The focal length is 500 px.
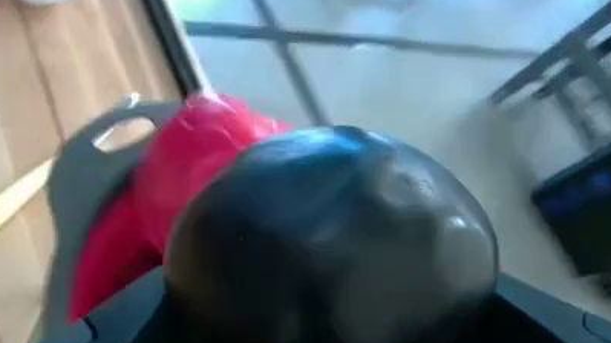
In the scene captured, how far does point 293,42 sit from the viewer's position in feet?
7.358

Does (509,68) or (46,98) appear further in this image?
(509,68)

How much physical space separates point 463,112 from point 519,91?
63.0 centimetres

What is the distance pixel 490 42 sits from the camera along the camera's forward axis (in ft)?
11.123

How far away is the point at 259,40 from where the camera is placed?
213.4 centimetres

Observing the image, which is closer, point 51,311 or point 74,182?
point 51,311

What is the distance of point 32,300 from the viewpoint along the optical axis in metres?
0.363

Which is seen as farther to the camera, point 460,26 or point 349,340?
point 460,26

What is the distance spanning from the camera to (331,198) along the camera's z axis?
76 mm

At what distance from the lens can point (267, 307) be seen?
2.89 inches

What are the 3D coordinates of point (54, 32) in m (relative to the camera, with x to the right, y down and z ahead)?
(-0.257, -0.142, 0.503)

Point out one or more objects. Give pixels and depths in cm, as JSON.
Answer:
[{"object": "dark plum", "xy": [330, 267], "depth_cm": 7.2}]

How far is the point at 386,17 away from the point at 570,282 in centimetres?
165.2

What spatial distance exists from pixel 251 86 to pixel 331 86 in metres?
0.416

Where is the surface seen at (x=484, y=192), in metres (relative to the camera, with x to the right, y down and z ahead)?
(0.856, 0.101, 2.431)

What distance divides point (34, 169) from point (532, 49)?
3870 mm

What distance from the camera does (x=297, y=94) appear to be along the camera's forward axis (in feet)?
6.822

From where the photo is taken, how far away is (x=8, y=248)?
0.373 metres
